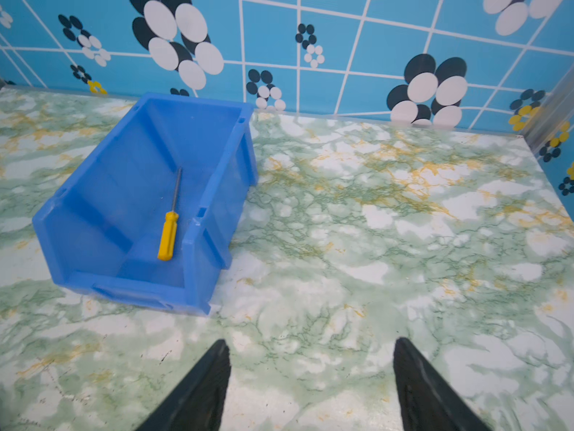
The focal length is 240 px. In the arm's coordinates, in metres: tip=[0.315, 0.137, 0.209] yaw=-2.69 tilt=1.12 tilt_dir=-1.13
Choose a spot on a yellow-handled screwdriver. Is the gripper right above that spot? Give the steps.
Yellow-handled screwdriver: pixel (169, 230)
Where the gripper would land: (297, 388)
Error right in the picture ≈ -0.172 m
Error up in the picture ≈ 0.160 m
Picture right, in the arm's axes = (cos(yaw), sin(yaw)) = (cos(-2.69), sin(-2.69)) = (-0.900, -0.436)
Picture up, in the arm's axes = (-sin(yaw), cos(yaw)) = (0.436, -0.900)
Move = error right × picture right + error up × picture up = -0.172 × (-0.900, -0.436) + 0.160 × (0.436, -0.900) = (0.225, -0.069) m
New position = tip + move = (0.315, 0.137) + (0.225, -0.069) = (0.540, 0.068) m
Length of the move = √(0.225² + (-0.069)²) = 0.235 m
Lined up (within 0.02 m)? 0.235 ≥ 0.02, so no
